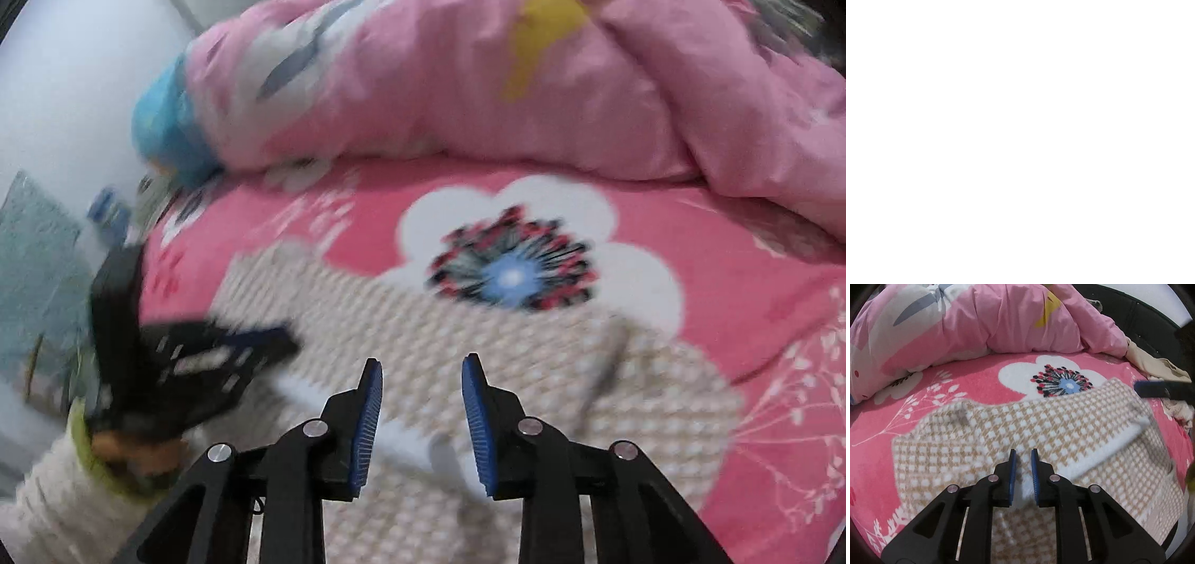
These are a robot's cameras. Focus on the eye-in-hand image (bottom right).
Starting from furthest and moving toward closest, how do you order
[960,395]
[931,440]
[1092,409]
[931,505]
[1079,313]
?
[1079,313] → [960,395] → [1092,409] → [931,440] → [931,505]

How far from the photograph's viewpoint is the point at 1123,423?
0.484 feet

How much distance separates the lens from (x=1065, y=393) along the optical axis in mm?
227

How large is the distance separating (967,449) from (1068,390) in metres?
0.195

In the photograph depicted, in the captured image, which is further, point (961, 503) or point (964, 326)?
point (964, 326)

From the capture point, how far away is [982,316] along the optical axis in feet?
0.583

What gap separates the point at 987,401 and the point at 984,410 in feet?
0.225

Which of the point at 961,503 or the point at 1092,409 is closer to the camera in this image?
the point at 961,503

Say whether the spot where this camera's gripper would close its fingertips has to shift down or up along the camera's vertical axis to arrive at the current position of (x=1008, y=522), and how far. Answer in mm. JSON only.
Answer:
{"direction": "down", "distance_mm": 49}

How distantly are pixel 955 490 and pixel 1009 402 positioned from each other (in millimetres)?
156

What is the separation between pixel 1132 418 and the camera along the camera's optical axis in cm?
15.2

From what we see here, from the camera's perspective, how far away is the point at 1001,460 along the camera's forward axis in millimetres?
114

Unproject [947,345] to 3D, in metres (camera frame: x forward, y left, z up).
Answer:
(0.186, 0.140, 0.141)

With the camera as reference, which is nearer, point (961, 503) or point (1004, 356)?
point (961, 503)

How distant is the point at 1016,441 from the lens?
0.406 ft

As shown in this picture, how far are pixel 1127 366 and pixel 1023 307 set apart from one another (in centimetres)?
40.4

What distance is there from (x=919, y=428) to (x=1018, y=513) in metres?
0.146

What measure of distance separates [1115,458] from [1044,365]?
22.6cm

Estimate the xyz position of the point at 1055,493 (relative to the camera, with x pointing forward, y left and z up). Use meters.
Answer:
(0.070, -0.019, -0.043)

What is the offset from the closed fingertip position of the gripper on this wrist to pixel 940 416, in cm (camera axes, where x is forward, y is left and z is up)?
(0.4, 9.7, 4.1)

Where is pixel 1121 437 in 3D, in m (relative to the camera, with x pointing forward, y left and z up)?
(0.134, -0.124, -0.021)

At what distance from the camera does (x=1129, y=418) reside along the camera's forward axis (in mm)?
153

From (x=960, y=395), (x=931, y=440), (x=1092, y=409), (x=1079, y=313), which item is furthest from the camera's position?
(x=1079, y=313)

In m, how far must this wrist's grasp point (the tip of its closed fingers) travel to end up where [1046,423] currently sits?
0.041

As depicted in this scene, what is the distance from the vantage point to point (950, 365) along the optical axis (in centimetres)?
24.4

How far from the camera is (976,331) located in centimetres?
19.5

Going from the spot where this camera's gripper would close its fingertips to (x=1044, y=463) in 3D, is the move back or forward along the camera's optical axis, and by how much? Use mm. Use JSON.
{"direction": "back", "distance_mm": 33}
